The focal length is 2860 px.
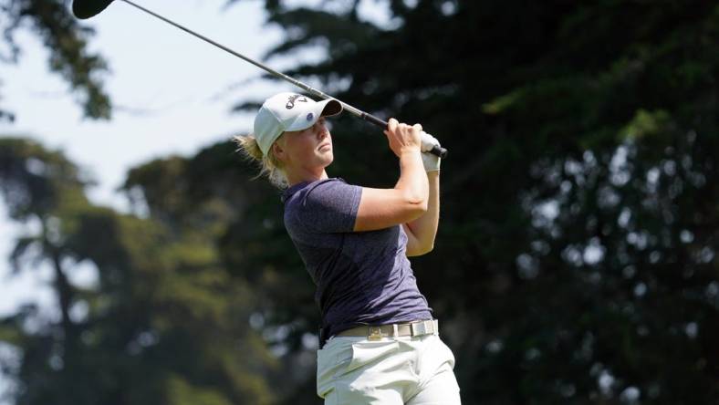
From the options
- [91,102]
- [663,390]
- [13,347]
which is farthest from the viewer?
[13,347]

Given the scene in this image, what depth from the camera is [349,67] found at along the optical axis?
2678 centimetres

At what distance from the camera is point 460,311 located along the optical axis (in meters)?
28.5

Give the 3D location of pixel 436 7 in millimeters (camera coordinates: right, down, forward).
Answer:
(724, -1828, 26844)

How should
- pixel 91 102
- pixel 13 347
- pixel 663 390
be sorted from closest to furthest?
1. pixel 91 102
2. pixel 663 390
3. pixel 13 347

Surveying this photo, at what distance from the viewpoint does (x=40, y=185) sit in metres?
79.2

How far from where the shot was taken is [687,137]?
2102 centimetres

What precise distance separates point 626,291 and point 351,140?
2742 mm

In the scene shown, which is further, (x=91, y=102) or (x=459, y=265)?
(x=459, y=265)

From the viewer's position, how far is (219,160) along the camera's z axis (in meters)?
28.1

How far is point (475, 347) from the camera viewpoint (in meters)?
28.3

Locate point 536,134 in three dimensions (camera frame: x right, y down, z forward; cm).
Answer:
(147, -57, 2378)

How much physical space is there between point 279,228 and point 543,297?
2.62m

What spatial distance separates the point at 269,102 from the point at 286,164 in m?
0.25

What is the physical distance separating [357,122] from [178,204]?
1675 centimetres

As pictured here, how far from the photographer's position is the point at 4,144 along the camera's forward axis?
7662 cm

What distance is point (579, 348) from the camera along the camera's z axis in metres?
23.8

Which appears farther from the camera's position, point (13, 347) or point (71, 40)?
point (13, 347)

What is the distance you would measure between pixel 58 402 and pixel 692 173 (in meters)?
54.6

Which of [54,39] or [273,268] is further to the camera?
[273,268]

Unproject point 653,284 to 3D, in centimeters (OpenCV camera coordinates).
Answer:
(248, 69, 2406)

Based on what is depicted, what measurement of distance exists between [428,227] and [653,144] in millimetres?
11022

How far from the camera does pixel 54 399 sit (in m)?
76.1
